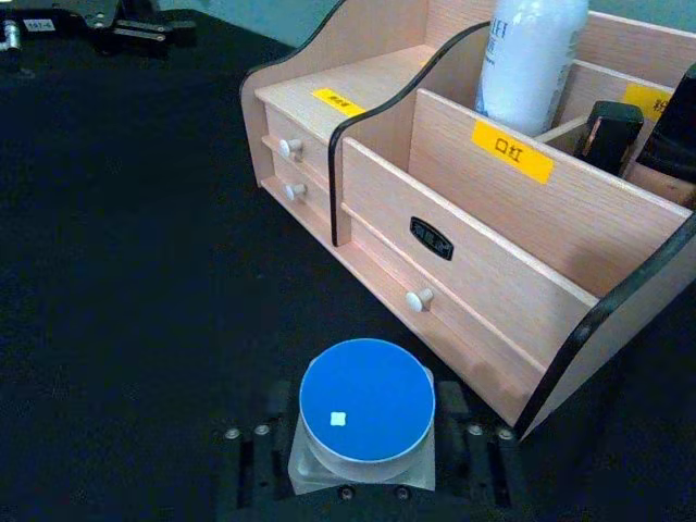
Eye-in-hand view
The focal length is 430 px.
From where this photo was taken, how far away is pixel (122, 100)? Roughly is fine. Answer: 0.50 meters
When you look at this picture and think about how far things are from the camera, which would you say is nearer, pixel (215, 78) or pixel (612, 238)? Answer: pixel (612, 238)
I'd like the distance from the camera to pixel (48, 482). Roughly is fine. Answer: 0.20 meters
Pixel (633, 177): more than 0.5 meters from the lens or not? Answer: no
Which is nearer to us in this shot, pixel (390, 239) or pixel (258, 446)? Answer: pixel (258, 446)
How far off is pixel (48, 482) from pixel (612, 238)? Roughly is fine. Answer: 0.29 meters
